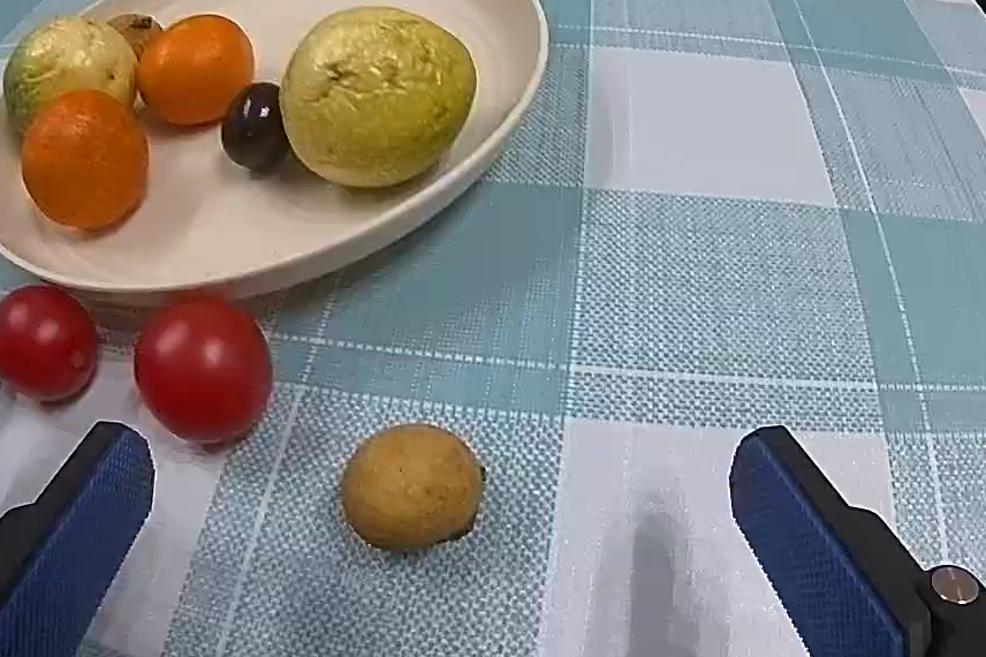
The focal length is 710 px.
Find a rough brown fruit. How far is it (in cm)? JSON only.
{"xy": [411, 485], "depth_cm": 11.8}
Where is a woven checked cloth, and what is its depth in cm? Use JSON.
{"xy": [697, 133], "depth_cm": 20.9}
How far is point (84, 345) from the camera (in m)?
0.156
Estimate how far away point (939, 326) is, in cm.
15.1
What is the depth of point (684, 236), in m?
0.181
